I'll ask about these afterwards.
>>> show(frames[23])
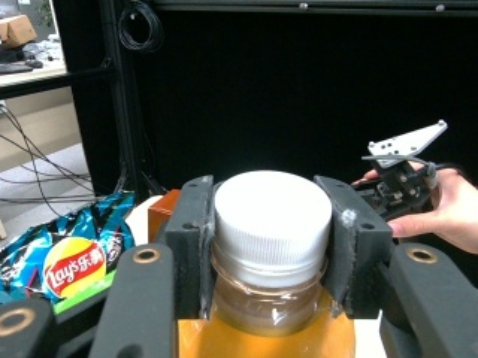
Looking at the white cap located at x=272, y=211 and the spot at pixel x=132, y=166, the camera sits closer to the white cap located at x=272, y=211.
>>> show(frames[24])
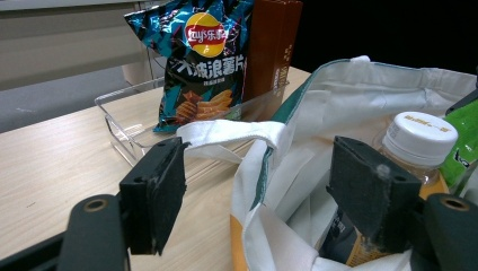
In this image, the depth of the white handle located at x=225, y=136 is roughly 17.6 cm.
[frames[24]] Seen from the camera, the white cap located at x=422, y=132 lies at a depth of 12.6 cm.
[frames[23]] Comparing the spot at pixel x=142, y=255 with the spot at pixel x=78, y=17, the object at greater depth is the spot at pixel x=78, y=17.
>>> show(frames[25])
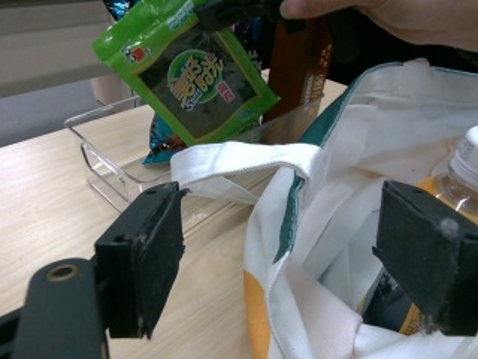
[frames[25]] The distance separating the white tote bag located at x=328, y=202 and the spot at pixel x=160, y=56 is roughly 21.2 cm.
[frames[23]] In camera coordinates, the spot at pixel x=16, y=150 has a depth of 149.6 cm.
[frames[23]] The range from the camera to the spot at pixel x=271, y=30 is 109.1 cm.
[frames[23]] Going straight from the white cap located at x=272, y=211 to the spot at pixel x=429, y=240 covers 130.6 cm.
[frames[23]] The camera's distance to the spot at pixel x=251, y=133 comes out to 128.1 cm.
